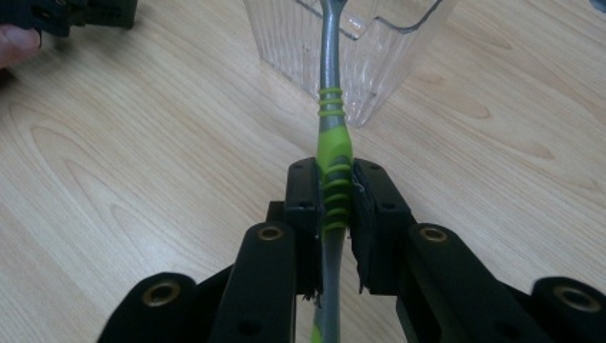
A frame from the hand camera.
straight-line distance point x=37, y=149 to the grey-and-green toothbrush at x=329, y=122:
23.3 centimeters
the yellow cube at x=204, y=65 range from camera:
no yellow cube in view
